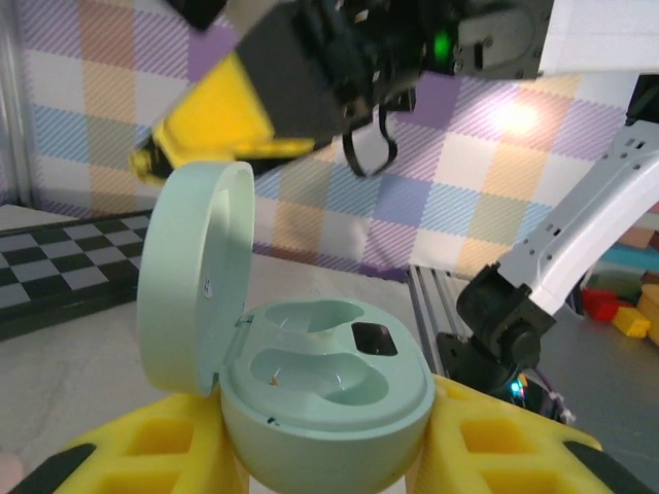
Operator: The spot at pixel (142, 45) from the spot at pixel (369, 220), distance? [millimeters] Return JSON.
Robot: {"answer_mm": 475}
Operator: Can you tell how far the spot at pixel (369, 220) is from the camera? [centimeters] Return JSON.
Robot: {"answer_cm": 74.3}
